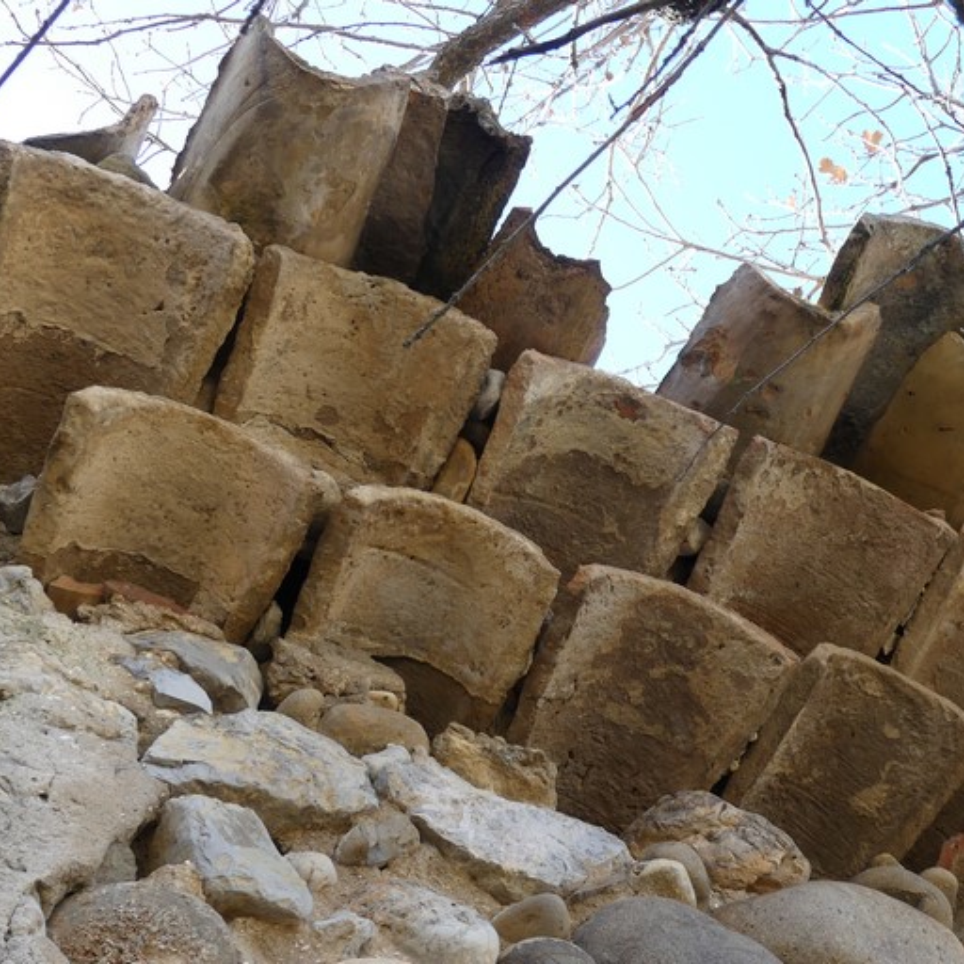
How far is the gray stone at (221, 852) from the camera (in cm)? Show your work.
Edges: (162, 808), (312, 915)
True size ~ 27.0 cm
Size in pixels = sqrt((312 - 162)**2 + (915 - 808)**2) = 184 px
Focal length ~ 1710 px
Depth = focal length * true size / size in pixels = 1710 * 27.0 / 184 = 250.9 cm
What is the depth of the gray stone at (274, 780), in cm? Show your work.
Edges: (166, 729), (370, 812)
True size ~ 36.8 cm
Size in pixels = sqrt((370 - 166)**2 + (812 - 729)**2) = 220 px
Depth = focal length * true size / size in pixels = 1710 * 36.8 / 220 = 286.0 cm
